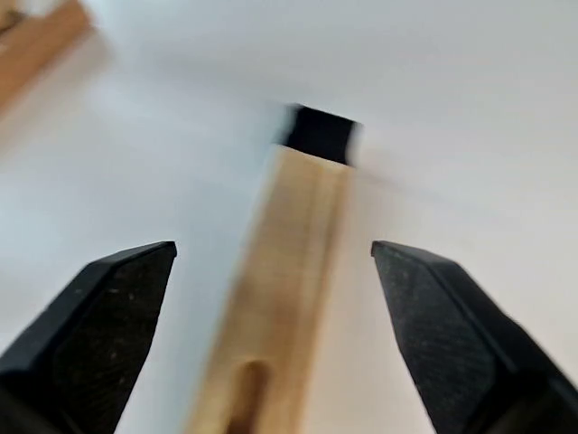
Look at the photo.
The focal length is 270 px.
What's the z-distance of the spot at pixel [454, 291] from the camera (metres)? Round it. The camera is separated from the spot at pixel [454, 291] by 0.06 m.
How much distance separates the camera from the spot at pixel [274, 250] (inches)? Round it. Along the camera's viewing axis, the spot at pixel [274, 250] is 4 in out.
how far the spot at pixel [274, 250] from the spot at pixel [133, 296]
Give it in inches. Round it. The real-world distance between the spot at pixel [274, 250] and the spot at pixel [133, 296] is approximately 2 in.
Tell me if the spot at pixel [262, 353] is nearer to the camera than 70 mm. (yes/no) No
